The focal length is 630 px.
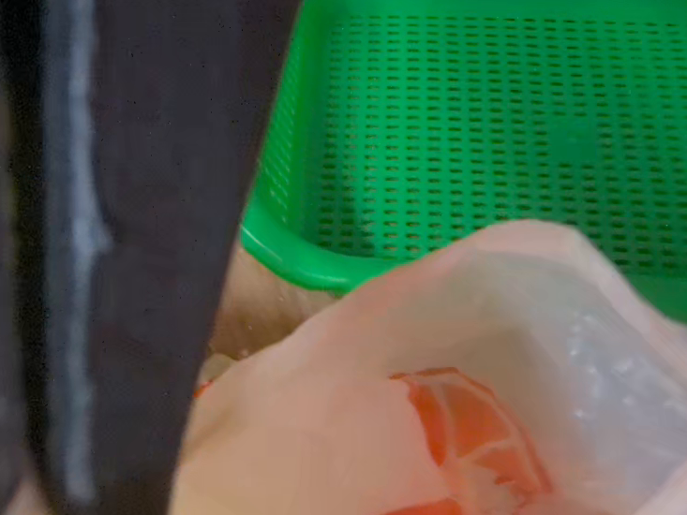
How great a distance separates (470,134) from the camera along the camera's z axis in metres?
0.381

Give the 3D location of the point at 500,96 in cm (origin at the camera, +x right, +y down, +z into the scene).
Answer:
(8.8, -8.7, 39.3)

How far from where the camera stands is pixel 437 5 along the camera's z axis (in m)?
0.421

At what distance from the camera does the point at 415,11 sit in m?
0.419

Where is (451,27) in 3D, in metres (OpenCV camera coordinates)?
(0.064, -0.133, 0.415)

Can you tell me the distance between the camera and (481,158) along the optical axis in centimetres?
37.5

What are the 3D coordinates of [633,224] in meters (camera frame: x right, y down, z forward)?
(0.150, -0.016, 0.364)

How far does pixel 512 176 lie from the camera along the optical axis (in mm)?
371

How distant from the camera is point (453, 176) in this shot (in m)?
0.369

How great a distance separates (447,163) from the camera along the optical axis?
0.372m

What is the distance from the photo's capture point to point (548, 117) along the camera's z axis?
389mm

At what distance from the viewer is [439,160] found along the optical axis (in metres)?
0.374
